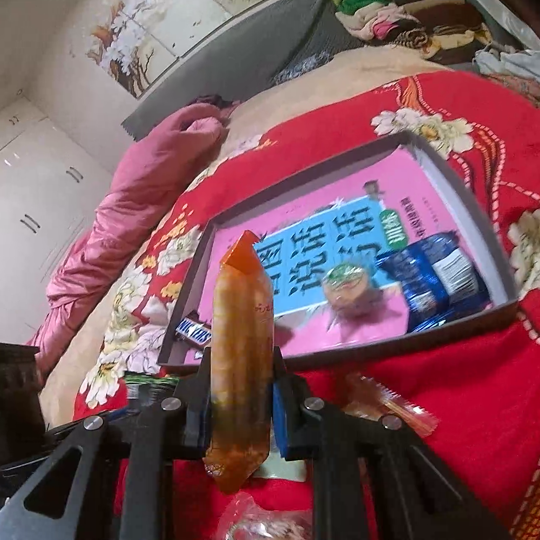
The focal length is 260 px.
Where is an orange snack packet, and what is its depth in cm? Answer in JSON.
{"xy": [242, 360], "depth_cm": 8.6}
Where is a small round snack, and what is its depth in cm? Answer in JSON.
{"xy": [347, 288], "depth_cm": 16.0}
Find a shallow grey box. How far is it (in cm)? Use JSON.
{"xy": [184, 297], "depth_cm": 29.9}
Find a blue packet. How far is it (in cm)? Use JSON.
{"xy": [431, 276], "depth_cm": 12.3}
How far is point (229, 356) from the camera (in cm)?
8.5
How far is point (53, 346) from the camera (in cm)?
69.4
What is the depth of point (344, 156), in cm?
25.3
